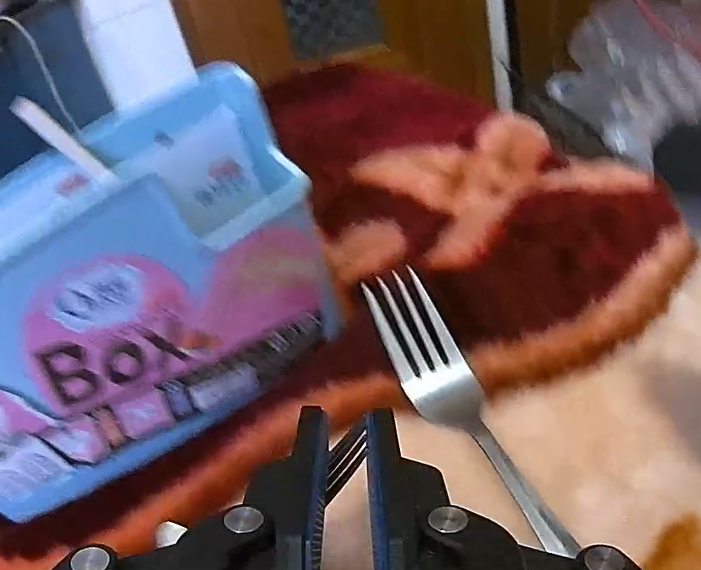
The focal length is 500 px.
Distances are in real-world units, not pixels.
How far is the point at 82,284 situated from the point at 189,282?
36 mm

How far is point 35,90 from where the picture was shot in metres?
0.965

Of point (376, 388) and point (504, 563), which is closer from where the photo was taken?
point (504, 563)

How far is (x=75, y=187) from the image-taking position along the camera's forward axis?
0.572 ft

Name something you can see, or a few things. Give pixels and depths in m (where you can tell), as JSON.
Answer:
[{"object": "light blue utensil box", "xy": [95, 296], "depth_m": 0.140}, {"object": "small metal fork", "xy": [346, 454]}, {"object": "larger metal fork", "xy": [427, 352], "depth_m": 0.188}]

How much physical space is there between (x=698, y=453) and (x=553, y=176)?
16.9 centimetres

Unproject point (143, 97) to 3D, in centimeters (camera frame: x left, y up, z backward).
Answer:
(63.7, 57.7, -137.6)

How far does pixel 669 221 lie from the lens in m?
0.215

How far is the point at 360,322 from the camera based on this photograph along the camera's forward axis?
0.214m

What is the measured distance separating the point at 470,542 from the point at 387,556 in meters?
0.014

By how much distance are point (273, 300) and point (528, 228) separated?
125mm

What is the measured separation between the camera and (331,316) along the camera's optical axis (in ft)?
0.690

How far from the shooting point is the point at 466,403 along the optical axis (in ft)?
0.565

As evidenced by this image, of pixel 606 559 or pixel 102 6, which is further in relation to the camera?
pixel 102 6

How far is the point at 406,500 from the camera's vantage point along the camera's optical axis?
85 millimetres

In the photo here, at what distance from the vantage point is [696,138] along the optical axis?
0.086 m

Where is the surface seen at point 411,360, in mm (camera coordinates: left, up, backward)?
(-23, -29, -187)

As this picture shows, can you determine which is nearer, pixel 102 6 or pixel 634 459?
pixel 634 459
